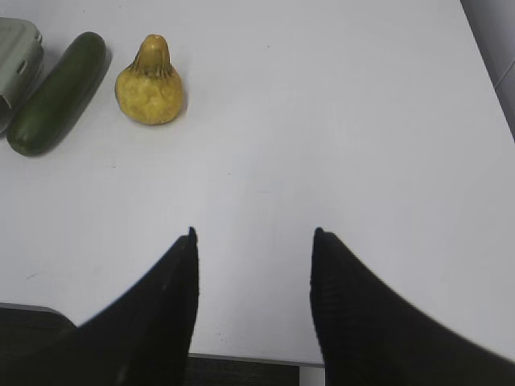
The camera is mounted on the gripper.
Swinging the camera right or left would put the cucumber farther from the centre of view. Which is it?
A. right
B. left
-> A. right
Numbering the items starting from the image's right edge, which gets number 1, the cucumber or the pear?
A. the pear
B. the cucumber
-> A. the pear
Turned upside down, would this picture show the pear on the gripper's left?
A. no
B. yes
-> A. no
